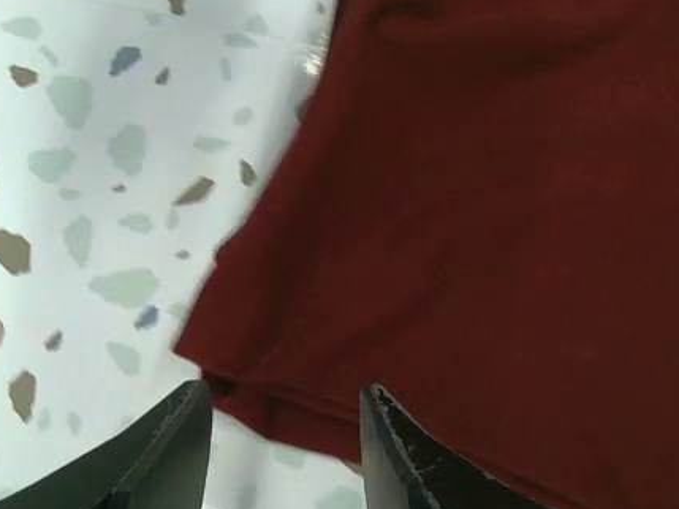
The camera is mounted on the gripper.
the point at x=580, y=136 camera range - 228 mm
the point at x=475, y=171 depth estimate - 233 mm
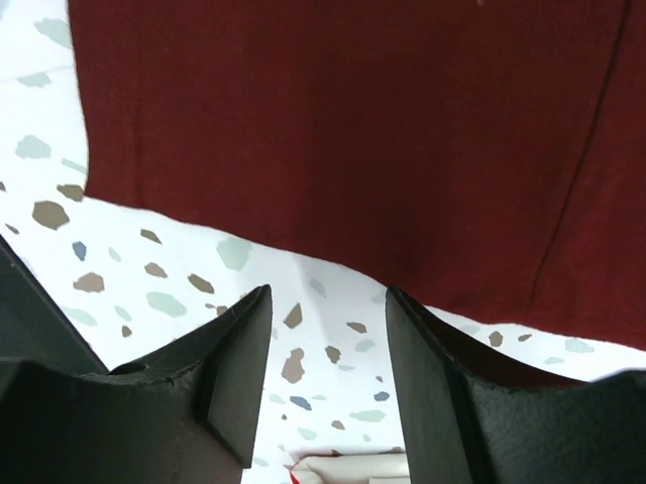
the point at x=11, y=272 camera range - 203 mm
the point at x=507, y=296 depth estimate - 164 mm
